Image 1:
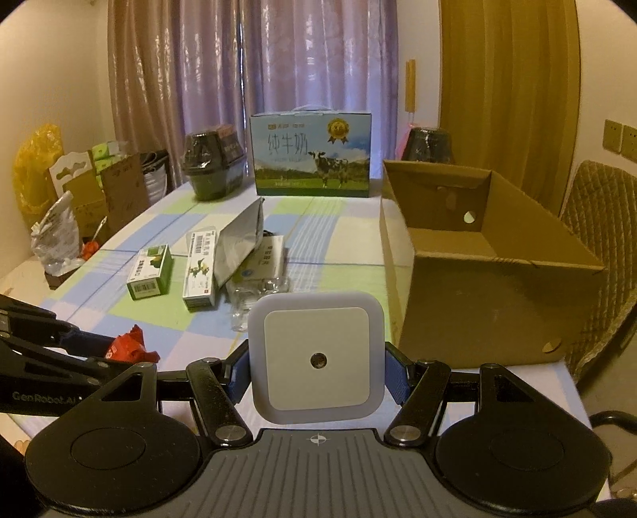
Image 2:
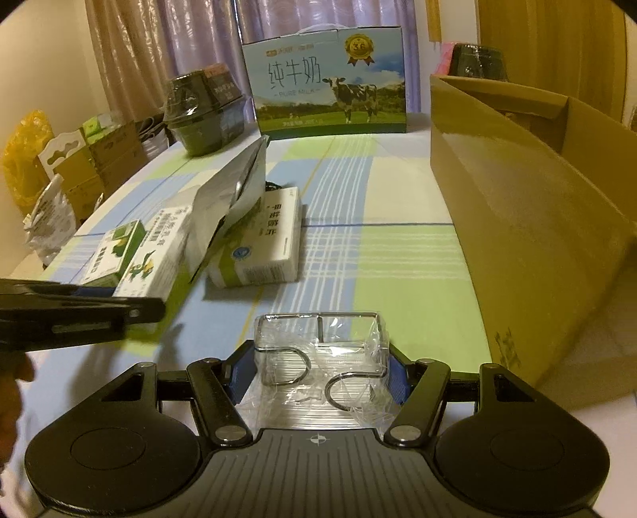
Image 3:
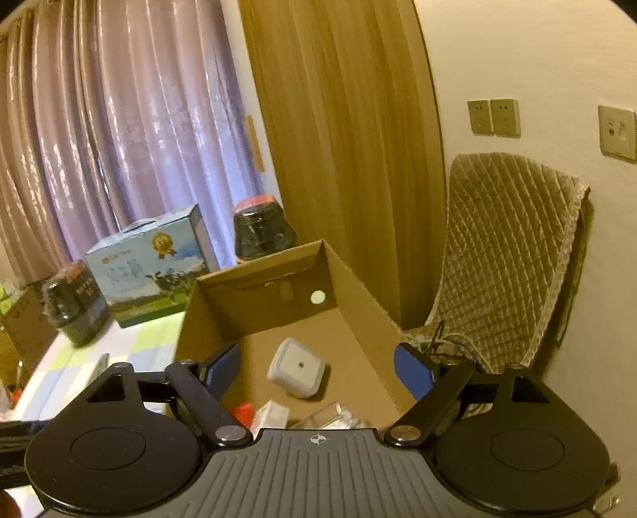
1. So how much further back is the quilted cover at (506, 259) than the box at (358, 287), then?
about 25.4 cm
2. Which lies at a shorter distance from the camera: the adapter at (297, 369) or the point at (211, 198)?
the adapter at (297, 369)
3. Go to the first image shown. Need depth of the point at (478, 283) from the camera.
about 21.2 cm
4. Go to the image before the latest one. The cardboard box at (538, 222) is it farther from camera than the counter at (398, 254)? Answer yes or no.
no
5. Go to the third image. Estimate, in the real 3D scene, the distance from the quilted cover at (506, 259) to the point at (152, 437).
about 71.2 cm
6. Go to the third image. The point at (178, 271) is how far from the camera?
about 57.4 cm
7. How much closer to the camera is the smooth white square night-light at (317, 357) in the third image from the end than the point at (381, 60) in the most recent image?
51.6 cm
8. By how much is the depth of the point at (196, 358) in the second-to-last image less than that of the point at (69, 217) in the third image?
102.1 cm
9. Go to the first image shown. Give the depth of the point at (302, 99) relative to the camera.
about 139.2 cm
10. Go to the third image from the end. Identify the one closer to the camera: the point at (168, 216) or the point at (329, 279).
the point at (329, 279)
